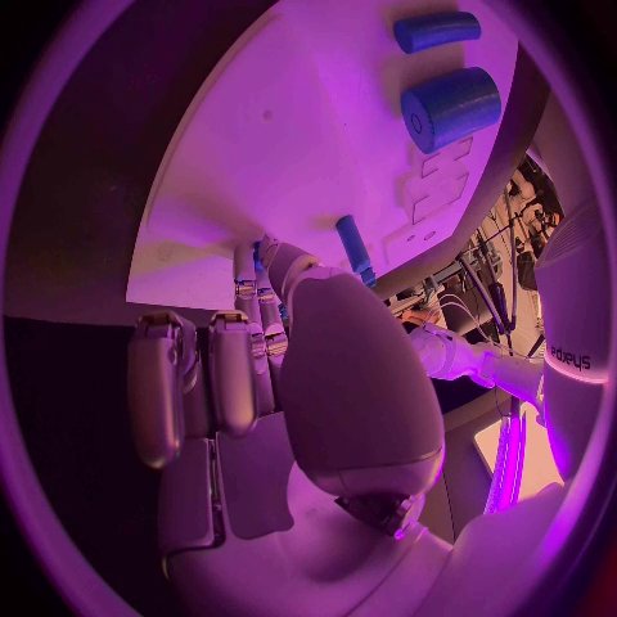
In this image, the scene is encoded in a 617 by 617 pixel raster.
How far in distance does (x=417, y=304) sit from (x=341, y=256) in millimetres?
1759

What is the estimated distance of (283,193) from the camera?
0.361 feet

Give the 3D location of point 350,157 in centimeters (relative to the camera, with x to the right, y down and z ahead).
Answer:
(3.1, -8.1, 9.8)

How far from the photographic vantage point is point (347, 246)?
135 mm

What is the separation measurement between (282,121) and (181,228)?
0.085 meters

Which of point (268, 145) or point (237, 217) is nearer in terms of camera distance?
point (268, 145)

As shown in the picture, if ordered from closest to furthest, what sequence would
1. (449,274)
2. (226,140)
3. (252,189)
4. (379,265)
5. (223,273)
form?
(226,140) < (252,189) < (223,273) < (379,265) < (449,274)

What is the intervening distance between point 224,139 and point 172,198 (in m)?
0.042

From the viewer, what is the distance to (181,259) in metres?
0.127

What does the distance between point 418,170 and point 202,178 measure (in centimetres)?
15.8

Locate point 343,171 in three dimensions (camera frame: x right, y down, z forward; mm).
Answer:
(28, -78, 108)

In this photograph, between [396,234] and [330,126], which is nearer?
[330,126]

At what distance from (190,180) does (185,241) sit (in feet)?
0.152

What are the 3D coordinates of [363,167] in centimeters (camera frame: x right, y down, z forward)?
(4.3, -8.3, 10.8)

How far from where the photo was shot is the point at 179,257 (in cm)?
12.4

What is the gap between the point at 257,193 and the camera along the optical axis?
10.2 cm

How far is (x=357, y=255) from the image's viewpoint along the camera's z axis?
12.9 centimetres

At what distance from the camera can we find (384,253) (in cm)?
25.5

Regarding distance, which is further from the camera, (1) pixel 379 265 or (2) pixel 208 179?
(1) pixel 379 265

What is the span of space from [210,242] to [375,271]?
28.5 centimetres

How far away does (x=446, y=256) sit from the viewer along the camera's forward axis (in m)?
0.451

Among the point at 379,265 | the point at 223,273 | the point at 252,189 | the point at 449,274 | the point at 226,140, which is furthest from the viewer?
the point at 449,274

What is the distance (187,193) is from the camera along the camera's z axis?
0.079 metres
